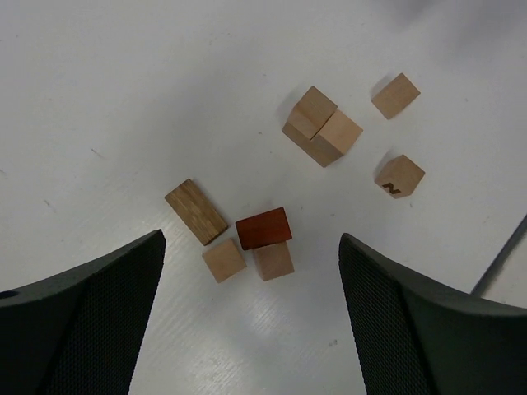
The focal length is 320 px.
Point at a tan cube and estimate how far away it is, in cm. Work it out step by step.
Position in the image: (224, 259)
Opposite edges: (209, 269), (239, 252)
Apparent size = sqrt((239 - 209)**2 + (269 - 252)**2) = 34 px
Real size ~ 3.0 cm
Distance = focal length * real size / apparent size = 320 * 3.0 / 34 = 28.2 cm
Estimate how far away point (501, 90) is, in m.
0.38
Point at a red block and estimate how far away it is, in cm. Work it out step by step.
Position in the image: (264, 230)
Opposite edges: (259, 214), (267, 244)
Apparent size = sqrt((267 - 259)**2 + (244 - 214)**2) = 31 px
Real size ~ 2.9 cm
Distance = focal length * real size / apparent size = 320 * 2.9 / 31 = 29.9 cm
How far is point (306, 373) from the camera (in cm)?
31.0
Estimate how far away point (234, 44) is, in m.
0.34
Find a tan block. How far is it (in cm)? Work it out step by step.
Position in the image: (399, 177)
Opposite edges: (387, 193), (412, 162)
Apparent size = sqrt((412 - 387)**2 + (193 - 162)**2) = 40 px
Real size ~ 3.9 cm
Distance = focal length * real size / apparent size = 320 * 3.9 / 40 = 31.2 cm
